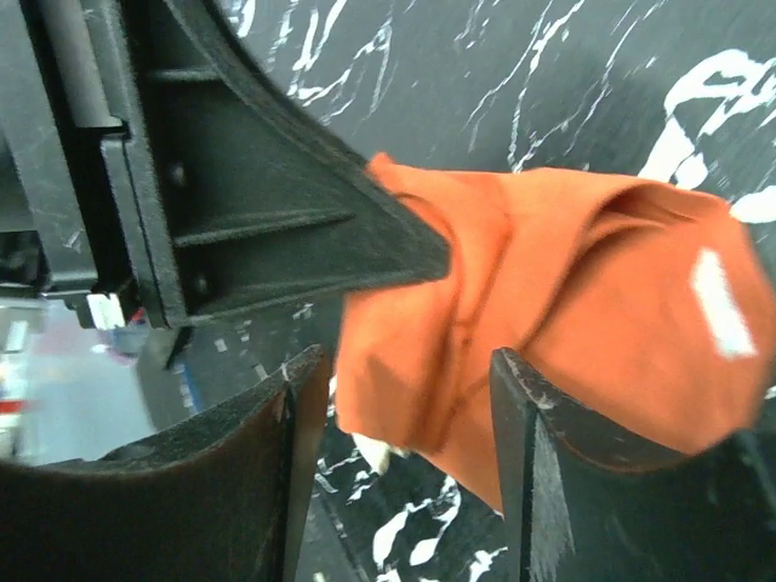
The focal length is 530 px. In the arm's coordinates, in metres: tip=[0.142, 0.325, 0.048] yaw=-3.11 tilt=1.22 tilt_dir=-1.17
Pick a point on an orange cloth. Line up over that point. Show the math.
Orange cloth: at (606, 278)
Going straight down, the gripper lands at: (432, 360)
Error right in the image ≈ 0.047 m
Error up in the image ≈ 0.021 m
Image right, in the arm's axes = (cos(yaw), sin(yaw)) = (cos(-3.11), sin(-3.11)) = (-1.000, -0.032)
Image up, in the arm's axes = (-sin(yaw), cos(yaw)) = (0.032, -1.000)
Move = error right × image right + error up × image up = 0.047 × (-1.000, -0.032) + 0.021 × (0.032, -1.000) = (-0.046, -0.023) m
Target = tip + move = (0.142, 0.325) + (-0.046, -0.023) = (0.096, 0.302) m
Distance to move = √((-0.046)² + (-0.023)²) = 0.051 m
Already lined up (within 0.02 m)? 0.051 ≥ 0.02, so no
